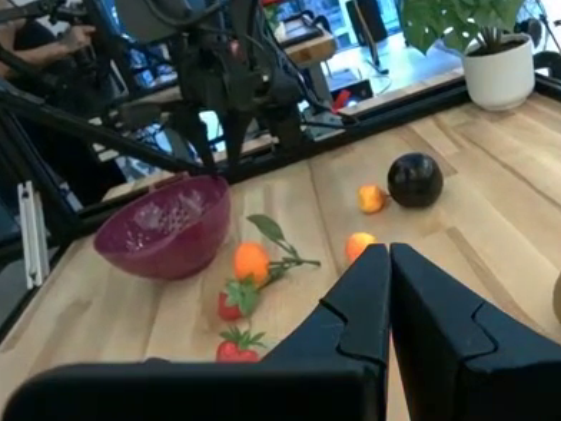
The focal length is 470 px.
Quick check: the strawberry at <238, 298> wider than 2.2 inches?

No

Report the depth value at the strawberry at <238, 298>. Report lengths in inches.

16.2 inches

